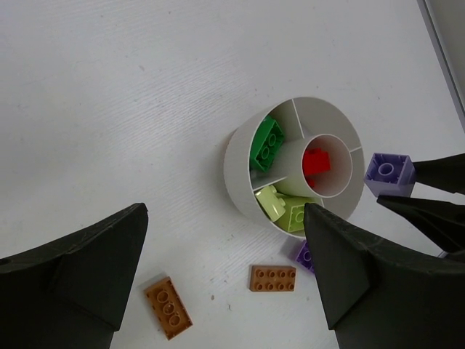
Query: How far the fingers are from the green brick at [269, 138]?
Result: 0.159 m, roughly.
Query: How far is the purple lego at [389, 176] in front of your fingers, counting only the gripper's forward direction?
Result: 0.081 m from the fingertips.
Query: Which way must you shift to be aligned with the purple lego at [389, 176]: left or right?
Result: Right, that's it.
